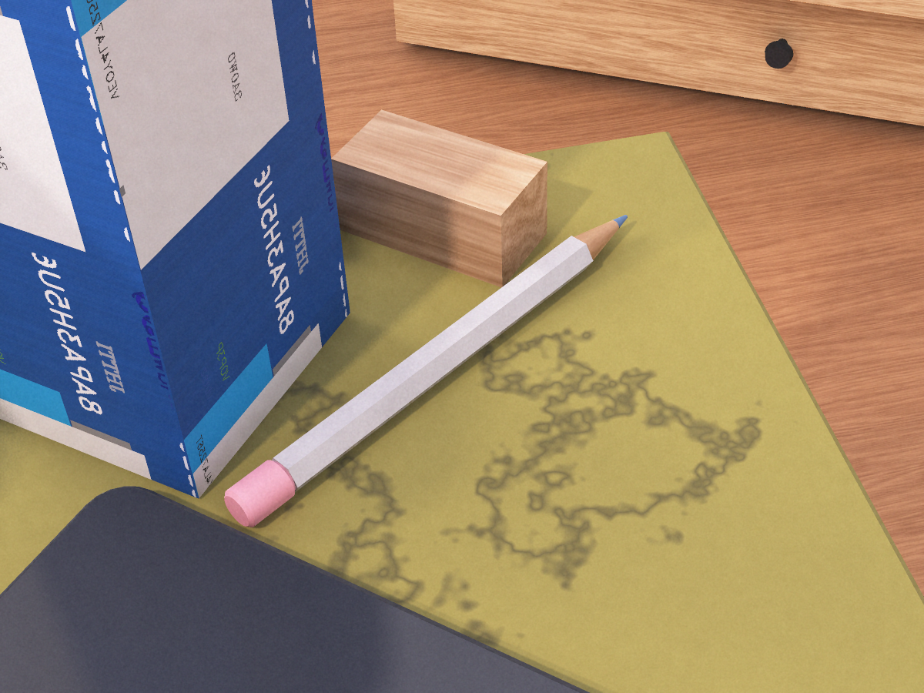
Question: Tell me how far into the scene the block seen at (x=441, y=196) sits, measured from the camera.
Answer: ~15.2 inches

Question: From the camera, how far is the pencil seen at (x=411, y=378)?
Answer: ~14.2 inches

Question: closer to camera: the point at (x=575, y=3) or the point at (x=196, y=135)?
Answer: the point at (x=196, y=135)

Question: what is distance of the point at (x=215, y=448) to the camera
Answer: ~13.6 inches

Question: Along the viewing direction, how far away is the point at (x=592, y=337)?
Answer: ~15.0 inches

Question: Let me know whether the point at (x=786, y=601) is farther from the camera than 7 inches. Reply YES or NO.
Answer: YES

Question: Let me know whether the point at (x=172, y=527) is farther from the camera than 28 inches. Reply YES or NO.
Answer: NO

